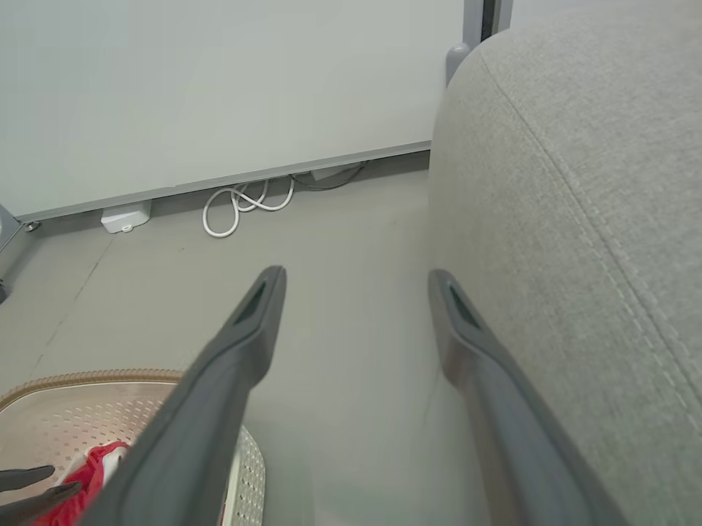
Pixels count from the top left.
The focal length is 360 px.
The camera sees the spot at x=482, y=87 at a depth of 26.8 cm.
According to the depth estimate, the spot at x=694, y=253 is 11.7 cm from the camera.
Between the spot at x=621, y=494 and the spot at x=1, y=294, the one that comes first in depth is the spot at x=621, y=494.
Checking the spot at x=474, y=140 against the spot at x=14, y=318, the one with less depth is the spot at x=474, y=140.
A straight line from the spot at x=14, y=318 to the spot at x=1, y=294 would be 8.2 cm long.
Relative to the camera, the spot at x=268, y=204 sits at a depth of 75.4 cm.
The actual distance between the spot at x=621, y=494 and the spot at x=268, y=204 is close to 72.4 cm.
